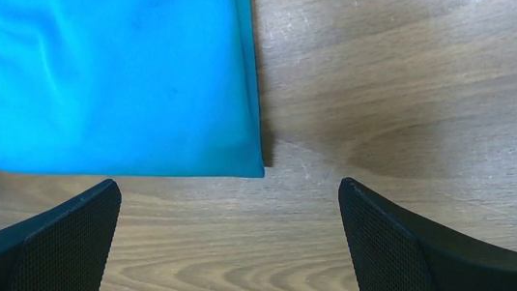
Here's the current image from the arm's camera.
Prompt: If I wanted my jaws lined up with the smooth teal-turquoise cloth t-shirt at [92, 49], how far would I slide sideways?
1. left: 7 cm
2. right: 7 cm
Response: 1.

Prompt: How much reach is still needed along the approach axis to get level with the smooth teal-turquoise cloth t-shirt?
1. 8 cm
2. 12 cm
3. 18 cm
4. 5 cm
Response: 1.

